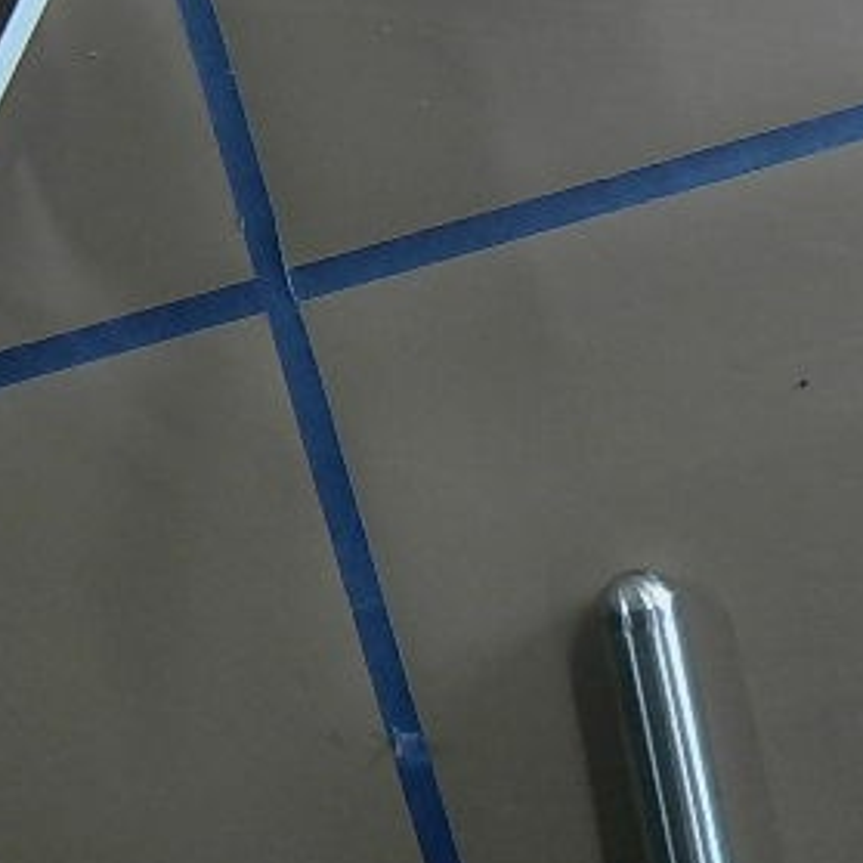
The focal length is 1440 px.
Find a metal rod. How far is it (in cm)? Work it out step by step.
Pixel: (638, 604)
Edge pixels: (636, 775), (709, 761)
Span in the image = sqrt((709 - 636)**2 + (775 - 761)**2) = 74 px
Actual span ~ 2.0 cm
Distance = focal length * actual span / span in the image = 1440 * 2.0 / 74 = 38.9 cm
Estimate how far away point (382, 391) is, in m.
0.407
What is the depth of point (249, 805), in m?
0.406
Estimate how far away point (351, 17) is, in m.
0.407
